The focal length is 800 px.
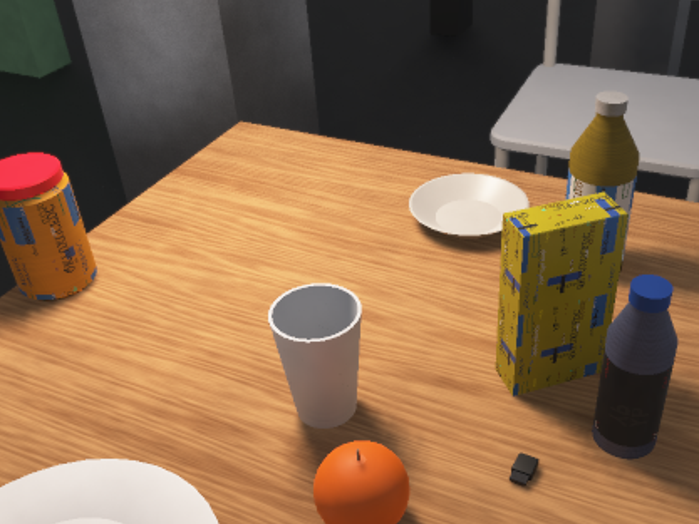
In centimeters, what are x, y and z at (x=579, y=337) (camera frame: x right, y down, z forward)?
(20.3, 6.6, 69.3)

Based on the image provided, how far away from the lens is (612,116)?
29.58 inches

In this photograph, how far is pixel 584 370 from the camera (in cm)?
71.9

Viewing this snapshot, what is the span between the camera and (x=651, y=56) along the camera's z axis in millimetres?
2494

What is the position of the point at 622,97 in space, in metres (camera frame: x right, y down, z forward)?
(0.262, -0.157, 0.754)

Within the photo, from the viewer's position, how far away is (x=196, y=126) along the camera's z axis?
1.796 m

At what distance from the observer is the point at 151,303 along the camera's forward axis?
86.7cm

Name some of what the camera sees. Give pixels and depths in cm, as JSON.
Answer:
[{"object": "jar", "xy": [39, 226], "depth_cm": 82.8}, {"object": "box", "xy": [557, 290], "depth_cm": 65.4}]

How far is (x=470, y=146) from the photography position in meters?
2.542

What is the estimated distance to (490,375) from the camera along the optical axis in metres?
0.736

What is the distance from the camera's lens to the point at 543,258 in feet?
2.069
